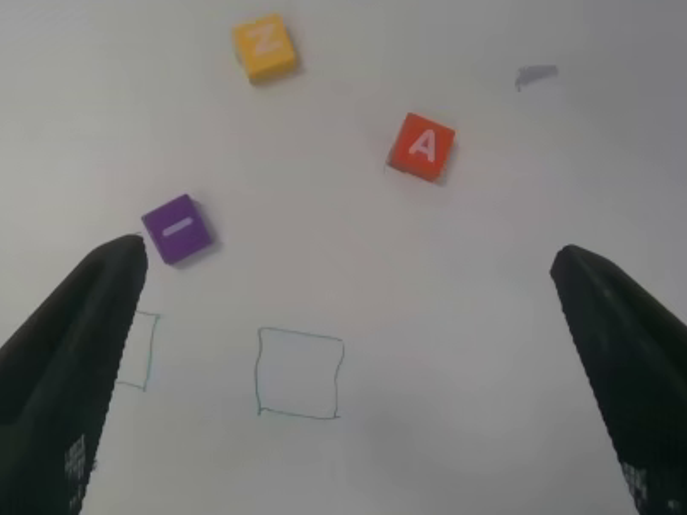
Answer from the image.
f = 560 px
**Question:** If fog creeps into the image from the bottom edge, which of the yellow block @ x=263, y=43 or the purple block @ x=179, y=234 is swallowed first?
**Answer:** The purple block

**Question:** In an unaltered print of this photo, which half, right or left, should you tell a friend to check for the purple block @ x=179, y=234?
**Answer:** Left

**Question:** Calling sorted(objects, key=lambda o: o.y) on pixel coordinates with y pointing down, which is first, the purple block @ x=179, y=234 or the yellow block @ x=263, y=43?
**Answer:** The yellow block

